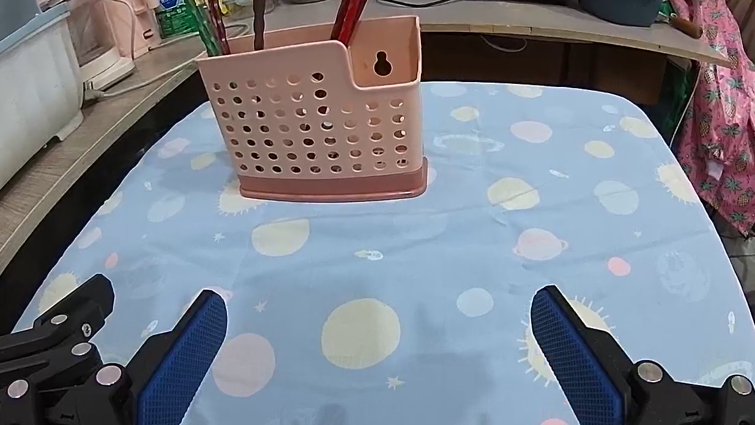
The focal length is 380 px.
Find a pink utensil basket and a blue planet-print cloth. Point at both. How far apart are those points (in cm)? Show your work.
Pink utensil basket: pixel (321, 120), depth ≈ 29.6 cm
Blue planet-print cloth: pixel (382, 416), depth ≈ 19.1 cm
Difference across the image ≈ 19.1 cm
Depth difference = 29.6 - 19.1 = 10.5 cm
Total distance = √(difference across the image² + depth difference²) = √(19.1² + 10.5²) = 21.8 cm
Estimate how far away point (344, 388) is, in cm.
20.7
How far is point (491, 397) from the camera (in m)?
0.19
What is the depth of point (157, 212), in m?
0.36
